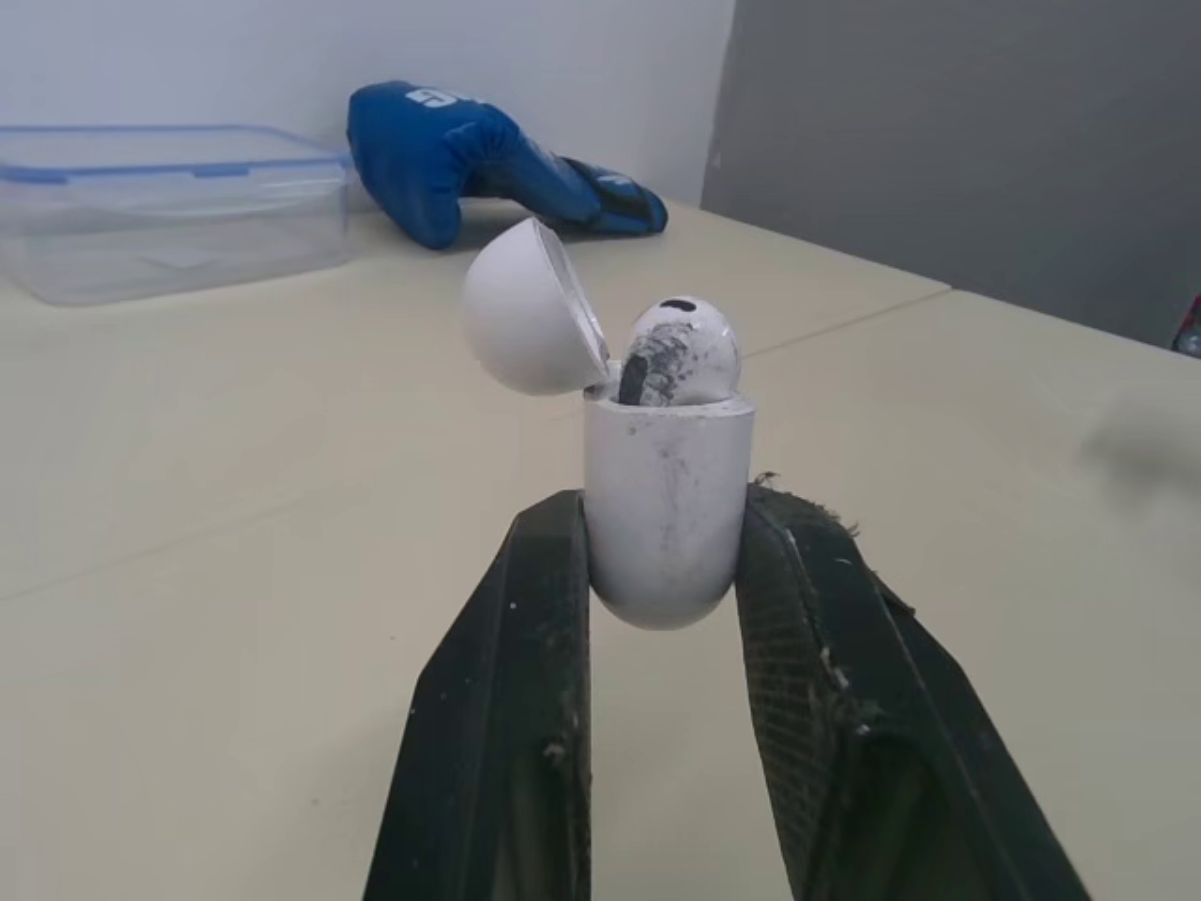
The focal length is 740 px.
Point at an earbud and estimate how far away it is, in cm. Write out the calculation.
Position in the image: (682, 357)
Opposite edges: (627, 351), (738, 351)
Span in the image = 738 - 627 = 111 px
Real span: about 1.2 cm
Depth = focal length * real span / span in the image = 740 * 1.2 / 111 = 8.0 cm
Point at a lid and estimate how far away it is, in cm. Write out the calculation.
Position in the image: (532, 323)
Opposite edges: (492, 241), (561, 393)
Span in the image = sqrt((561 - 492)^2 + (393 - 241)^2) = 167 px
Real span: about 1.9 cm
Depth = focal length * real span / span in the image = 740 * 1.9 / 167 = 8.4 cm
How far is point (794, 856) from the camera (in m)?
0.07
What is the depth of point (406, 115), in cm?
58.7
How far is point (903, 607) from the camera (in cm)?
6.7
